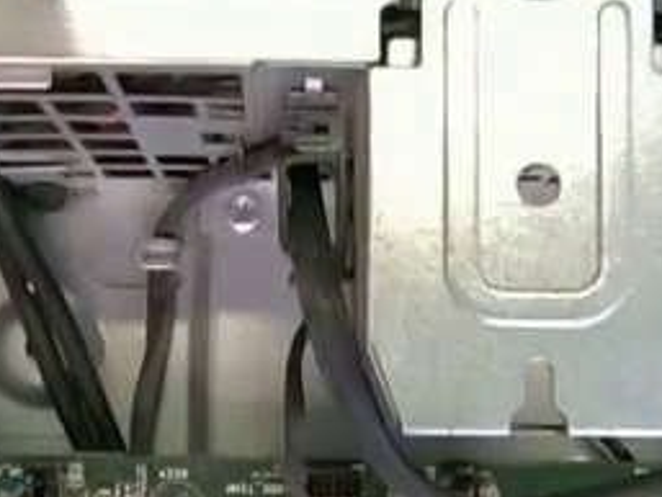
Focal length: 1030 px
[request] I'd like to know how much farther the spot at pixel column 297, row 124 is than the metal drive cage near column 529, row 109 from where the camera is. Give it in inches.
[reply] 1.2
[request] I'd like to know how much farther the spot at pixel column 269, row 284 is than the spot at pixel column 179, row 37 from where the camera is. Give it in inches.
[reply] 3.6
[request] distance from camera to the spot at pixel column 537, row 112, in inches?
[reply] 5.9
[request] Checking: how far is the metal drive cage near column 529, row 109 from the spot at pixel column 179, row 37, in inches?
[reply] 2.0
